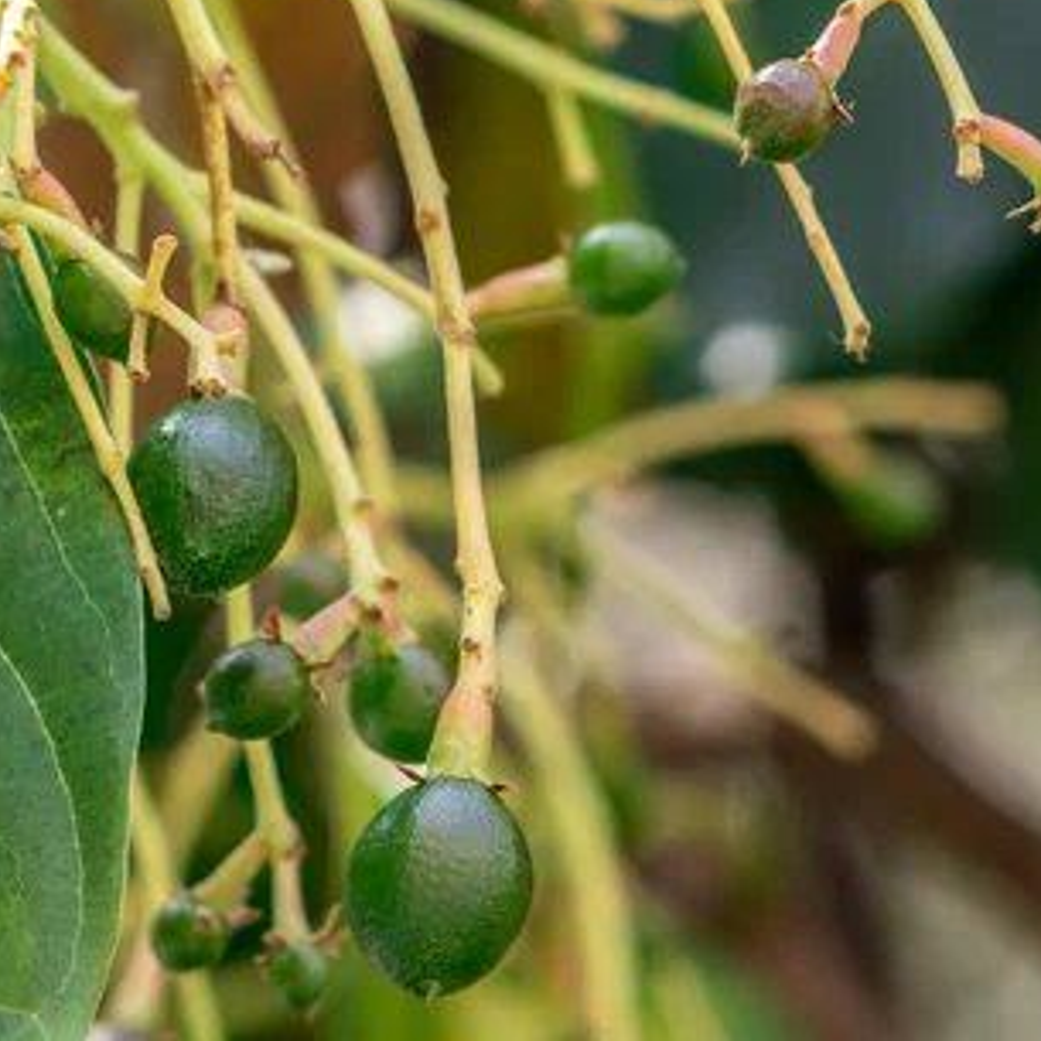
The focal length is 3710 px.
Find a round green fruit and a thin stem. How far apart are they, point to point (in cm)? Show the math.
Round green fruit: pixel (438, 885), depth ≈ 35.5 cm
Thin stem: pixel (448, 315), depth ≈ 38.0 cm
Gap in the image plane ≈ 5.5 cm
Depth gap = 38.0 - 35.5 = 2.5 cm
Total distance = sqrt(gap in the image plane^2 + depth gap^2) = sqrt(5.5^2 + 2.5^2) = 6.0 cm
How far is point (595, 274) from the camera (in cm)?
44.9
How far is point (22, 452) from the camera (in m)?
0.397
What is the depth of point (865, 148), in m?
0.708
